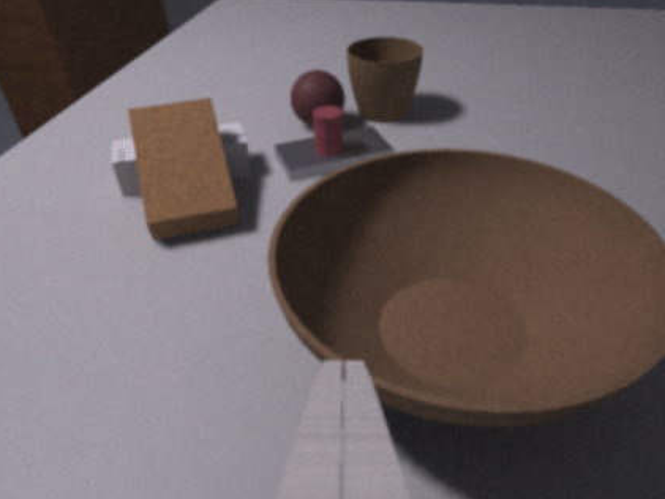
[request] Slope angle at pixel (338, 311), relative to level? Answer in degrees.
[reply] about 39°
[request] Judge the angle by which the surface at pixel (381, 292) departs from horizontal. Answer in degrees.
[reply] about 33°
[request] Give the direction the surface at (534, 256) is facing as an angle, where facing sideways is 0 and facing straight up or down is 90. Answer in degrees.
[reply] about 49°
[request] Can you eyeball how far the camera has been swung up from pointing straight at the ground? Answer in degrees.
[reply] about 51°
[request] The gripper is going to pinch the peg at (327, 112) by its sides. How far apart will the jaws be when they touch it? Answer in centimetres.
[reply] about 2 cm
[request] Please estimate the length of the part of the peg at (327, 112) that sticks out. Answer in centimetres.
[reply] about 3 cm
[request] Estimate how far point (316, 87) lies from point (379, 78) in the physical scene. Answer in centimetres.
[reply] about 5 cm
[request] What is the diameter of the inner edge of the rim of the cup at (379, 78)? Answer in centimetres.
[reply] about 6 cm
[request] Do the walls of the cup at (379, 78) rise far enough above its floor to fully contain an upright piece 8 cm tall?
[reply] no
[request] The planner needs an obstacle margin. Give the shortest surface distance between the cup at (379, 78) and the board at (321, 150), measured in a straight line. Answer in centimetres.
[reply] about 2 cm
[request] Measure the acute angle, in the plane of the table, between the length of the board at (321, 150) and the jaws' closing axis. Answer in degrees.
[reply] about 21°
